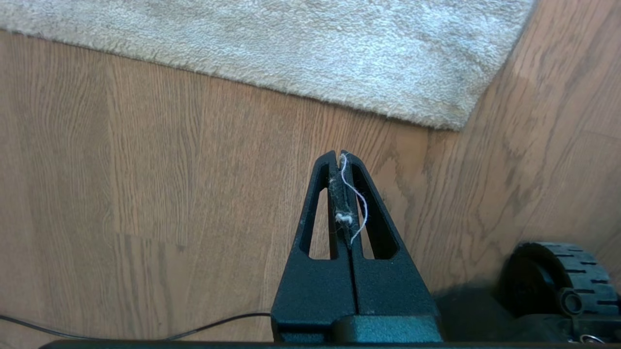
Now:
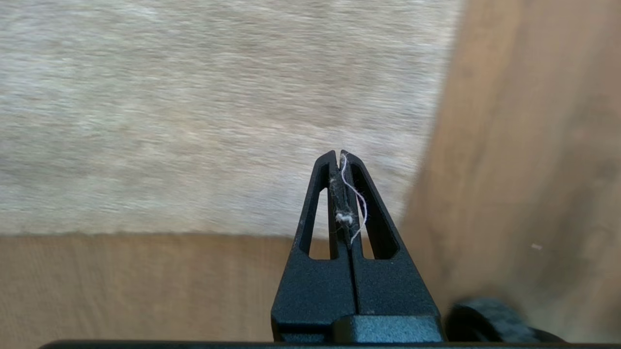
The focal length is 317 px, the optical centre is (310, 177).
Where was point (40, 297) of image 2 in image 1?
[157, 118]
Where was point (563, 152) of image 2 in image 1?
out of view
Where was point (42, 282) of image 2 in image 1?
[159, 106]
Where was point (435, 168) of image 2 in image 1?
[524, 72]
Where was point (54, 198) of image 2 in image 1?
[175, 32]
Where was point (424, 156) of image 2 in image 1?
[512, 55]
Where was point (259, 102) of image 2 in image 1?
out of view
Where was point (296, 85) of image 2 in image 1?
out of view
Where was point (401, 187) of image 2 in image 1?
[475, 77]
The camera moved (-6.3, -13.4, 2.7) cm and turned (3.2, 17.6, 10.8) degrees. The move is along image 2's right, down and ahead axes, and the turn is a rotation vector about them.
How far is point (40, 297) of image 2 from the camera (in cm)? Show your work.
In image 1: (157, 118)
Lens distortion: small
Without the rotation = (157, 118) rotated by (-3.2, -17.6, -10.8) degrees = (3, 171)
Shift in y = 171 - 297 = -126 px
Pixels from centre = 171 - 177 = -6 px
Depth = (focal length * move down - pixels from centre * move ahead) / shift = (317 * (-13.4) - (-6) * 2.7) / (-126) = (-4247.8 - (-16.2)) / (-126) = -4231.6 / (-126) = 33.6 cm
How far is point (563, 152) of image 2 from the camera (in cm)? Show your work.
In image 1: out of view, so can't triangulate
Depth ≈ 51.0 cm
